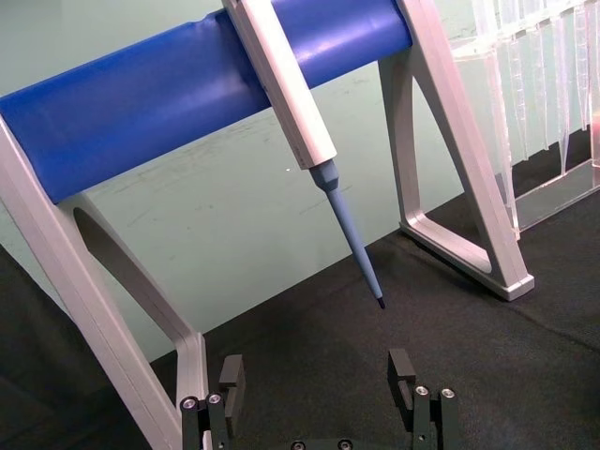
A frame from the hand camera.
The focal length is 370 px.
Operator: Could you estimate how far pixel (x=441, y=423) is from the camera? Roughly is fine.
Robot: 13 centimeters
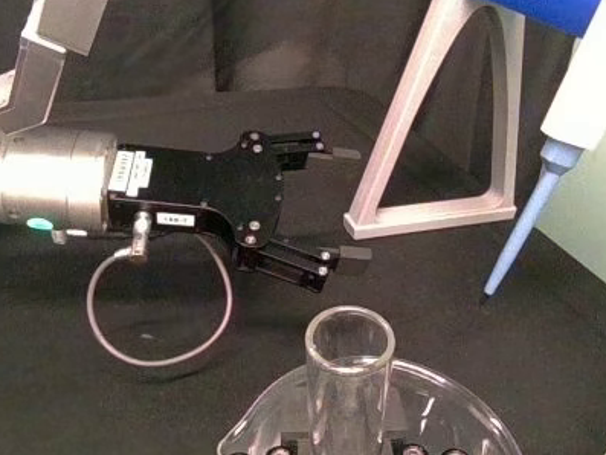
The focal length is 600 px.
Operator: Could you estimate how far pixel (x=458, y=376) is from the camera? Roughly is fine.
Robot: 40 centimeters
